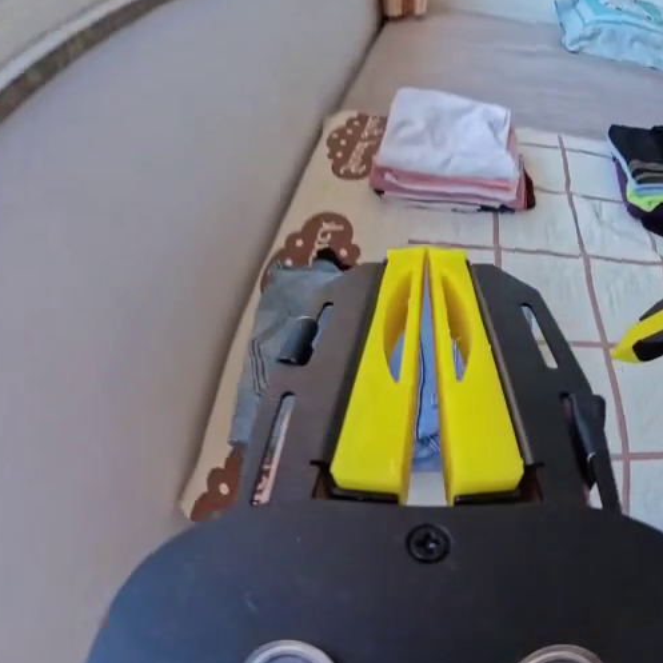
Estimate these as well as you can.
Prompt: From where this photo was taken, how far away is point (456,228)?
a: 14.3 cm
b: 25.1 cm
c: 76.8 cm
d: 43.9 cm
Response: c

Prompt: Camera-to-point (520,263) range?
a: 36.5 cm
b: 19.2 cm
c: 131.4 cm
d: 69.2 cm
Response: d

Prompt: Am I right that point (334,567) is closer to the camera than point (599,80), or not?
a: No
b: Yes
Response: b

Prompt: Is the separation between point (214,435) and the camera under 40 cm?
a: Yes
b: No
Response: b

